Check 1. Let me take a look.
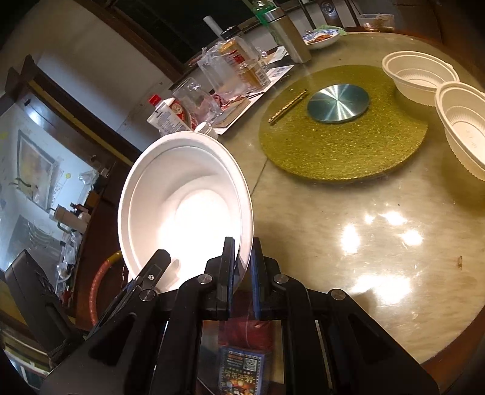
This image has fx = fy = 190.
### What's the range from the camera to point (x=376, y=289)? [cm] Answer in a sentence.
The depth of point (x=376, y=289) is 13.8 centimeters.

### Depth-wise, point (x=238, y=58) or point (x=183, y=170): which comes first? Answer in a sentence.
Weighing point (x=238, y=58) against point (x=183, y=170) for camera distance, the nearer is point (x=183, y=170).

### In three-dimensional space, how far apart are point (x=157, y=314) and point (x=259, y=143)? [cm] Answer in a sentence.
Point (x=157, y=314) and point (x=259, y=143) are 35.5 centimeters apart.

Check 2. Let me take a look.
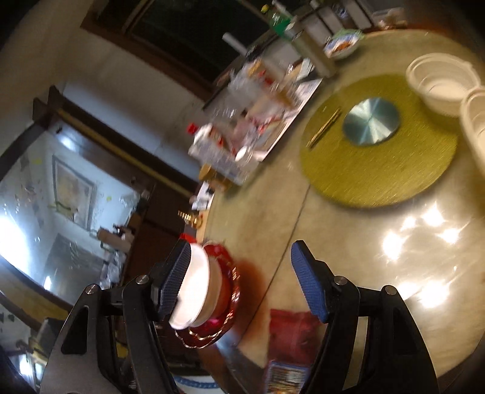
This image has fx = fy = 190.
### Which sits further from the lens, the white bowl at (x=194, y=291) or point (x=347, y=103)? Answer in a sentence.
Seen from the camera, of point (x=347, y=103) and the white bowl at (x=194, y=291) the further one is point (x=347, y=103).

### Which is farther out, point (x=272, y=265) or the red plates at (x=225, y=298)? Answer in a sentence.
Out of point (x=272, y=265) and the red plates at (x=225, y=298), the one further from the camera is point (x=272, y=265).

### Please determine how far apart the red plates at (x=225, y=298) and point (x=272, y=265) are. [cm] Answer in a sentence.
The real-world distance between the red plates at (x=225, y=298) and point (x=272, y=265) is approximately 10.5 centimeters.

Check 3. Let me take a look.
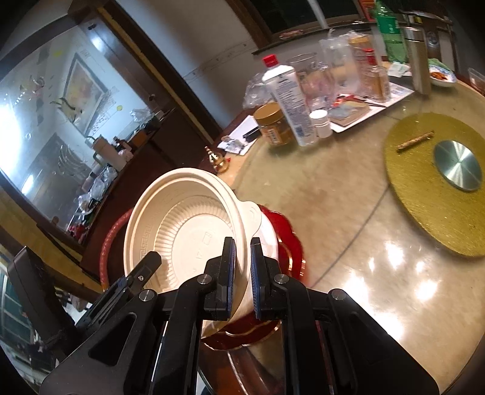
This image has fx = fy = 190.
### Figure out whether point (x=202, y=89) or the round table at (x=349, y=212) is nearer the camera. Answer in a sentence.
Checking the round table at (x=349, y=212) against point (x=202, y=89), the one with less depth is the round table at (x=349, y=212).

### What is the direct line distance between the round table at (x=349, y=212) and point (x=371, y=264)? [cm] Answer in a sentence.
The 3D distance between the round table at (x=349, y=212) and point (x=371, y=264) comes to 9.2 centimeters.

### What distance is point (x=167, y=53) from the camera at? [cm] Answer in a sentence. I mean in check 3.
Seen from the camera, point (x=167, y=53) lies at a depth of 126.7 centimeters.

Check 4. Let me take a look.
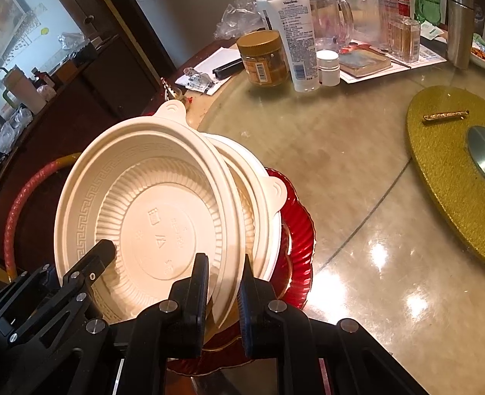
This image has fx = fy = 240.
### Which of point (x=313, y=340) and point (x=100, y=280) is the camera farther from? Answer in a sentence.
Measured from the camera, the farther of point (x=313, y=340) and point (x=100, y=280) is point (x=100, y=280).

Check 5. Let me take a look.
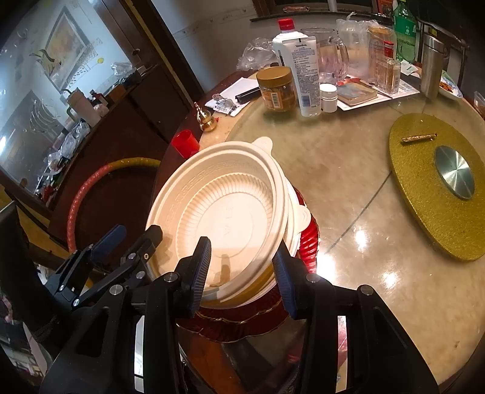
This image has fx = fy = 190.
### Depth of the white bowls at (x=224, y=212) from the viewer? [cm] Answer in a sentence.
Looking through the camera, the white bowls at (x=224, y=212) is about 20.2 centimeters away.

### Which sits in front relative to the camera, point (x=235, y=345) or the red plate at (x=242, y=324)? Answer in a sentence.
Of point (x=235, y=345) and the red plate at (x=242, y=324), the one in front from the camera's view is the red plate at (x=242, y=324).

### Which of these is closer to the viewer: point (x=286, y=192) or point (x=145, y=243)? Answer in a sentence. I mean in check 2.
Of point (x=286, y=192) and point (x=145, y=243), the camera is closer to point (x=286, y=192).

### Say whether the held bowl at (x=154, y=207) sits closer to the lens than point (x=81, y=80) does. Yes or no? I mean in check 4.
yes

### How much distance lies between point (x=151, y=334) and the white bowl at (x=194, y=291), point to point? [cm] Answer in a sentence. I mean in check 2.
The direct distance between point (x=151, y=334) and the white bowl at (x=194, y=291) works out to 22.1 centimeters.

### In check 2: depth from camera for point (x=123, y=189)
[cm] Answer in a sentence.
Point (x=123, y=189) appears at a camera distance of 138.1 centimeters.

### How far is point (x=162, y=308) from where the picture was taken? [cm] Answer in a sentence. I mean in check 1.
The estimated depth of point (x=162, y=308) from the camera is 6.7 centimeters.

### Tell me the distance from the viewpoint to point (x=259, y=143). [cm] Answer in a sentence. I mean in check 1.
Looking through the camera, point (x=259, y=143) is about 37.0 centimeters away.

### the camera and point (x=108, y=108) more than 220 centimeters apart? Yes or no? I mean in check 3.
no

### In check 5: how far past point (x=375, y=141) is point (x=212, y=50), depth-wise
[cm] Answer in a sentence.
The difference in camera distance, point (x=212, y=50) minus point (x=375, y=141), is 98.5 centimeters.

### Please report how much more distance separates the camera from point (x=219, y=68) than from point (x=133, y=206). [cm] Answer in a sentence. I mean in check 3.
With point (x=133, y=206) set to zero depth, point (x=219, y=68) sits at 40.8 centimeters.

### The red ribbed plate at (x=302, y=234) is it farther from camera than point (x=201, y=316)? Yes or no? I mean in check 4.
yes

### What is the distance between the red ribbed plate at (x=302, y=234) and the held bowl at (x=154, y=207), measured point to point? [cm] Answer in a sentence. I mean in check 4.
As the crow flies, the red ribbed plate at (x=302, y=234) to the held bowl at (x=154, y=207) is 11.4 centimeters.

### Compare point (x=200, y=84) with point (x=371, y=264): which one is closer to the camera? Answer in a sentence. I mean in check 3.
Looking at point (x=200, y=84) and point (x=371, y=264), what sits nearer the lens is point (x=371, y=264).

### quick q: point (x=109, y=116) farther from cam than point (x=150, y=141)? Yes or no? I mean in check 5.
no

